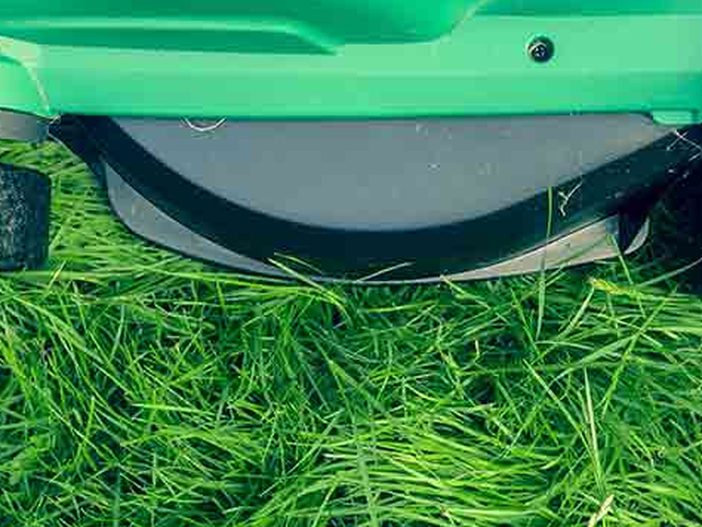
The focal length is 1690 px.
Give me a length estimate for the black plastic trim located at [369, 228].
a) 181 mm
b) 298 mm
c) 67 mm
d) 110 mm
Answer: b
